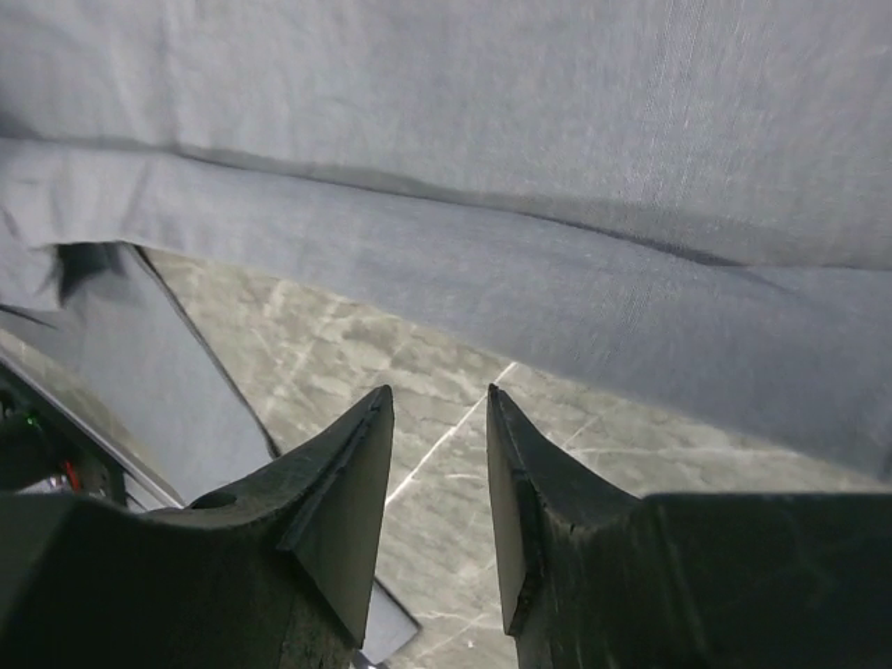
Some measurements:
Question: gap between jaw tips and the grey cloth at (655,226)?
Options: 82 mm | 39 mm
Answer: 82 mm

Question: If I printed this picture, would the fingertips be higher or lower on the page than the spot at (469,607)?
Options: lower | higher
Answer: higher

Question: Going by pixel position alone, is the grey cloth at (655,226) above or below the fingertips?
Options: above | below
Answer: above

